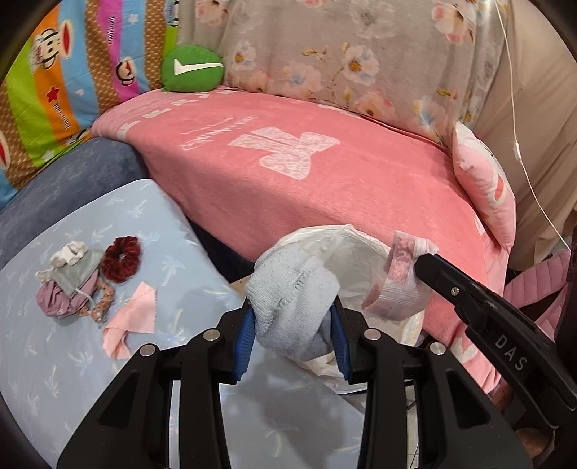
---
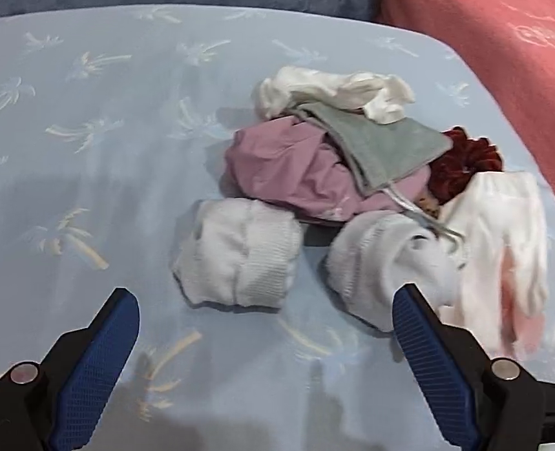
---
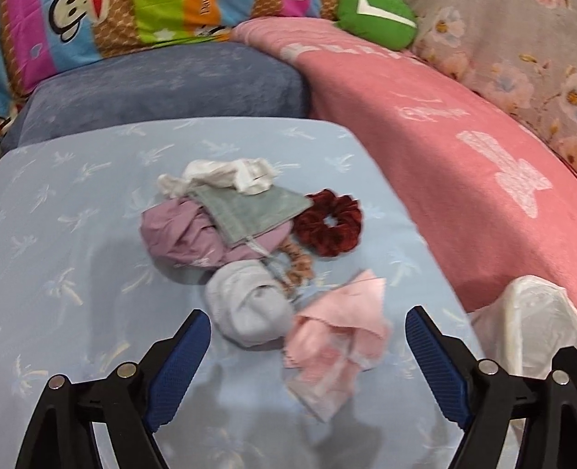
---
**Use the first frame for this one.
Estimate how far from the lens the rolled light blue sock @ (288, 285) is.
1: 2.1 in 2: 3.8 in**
2: 3.8 in

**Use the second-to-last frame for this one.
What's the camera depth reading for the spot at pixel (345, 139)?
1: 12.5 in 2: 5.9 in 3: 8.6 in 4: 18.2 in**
3: 8.6 in

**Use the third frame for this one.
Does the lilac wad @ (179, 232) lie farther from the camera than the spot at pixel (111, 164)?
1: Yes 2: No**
2: No

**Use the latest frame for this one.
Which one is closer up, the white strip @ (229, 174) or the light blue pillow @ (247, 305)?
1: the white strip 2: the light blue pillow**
2: the light blue pillow

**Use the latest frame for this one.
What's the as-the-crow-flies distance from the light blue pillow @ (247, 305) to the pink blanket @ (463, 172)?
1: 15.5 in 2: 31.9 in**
1: 15.5 in

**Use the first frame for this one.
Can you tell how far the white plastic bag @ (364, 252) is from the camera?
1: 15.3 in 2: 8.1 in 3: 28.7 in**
1: 15.3 in

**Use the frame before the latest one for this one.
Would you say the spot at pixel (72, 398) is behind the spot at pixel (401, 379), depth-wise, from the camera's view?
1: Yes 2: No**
2: No

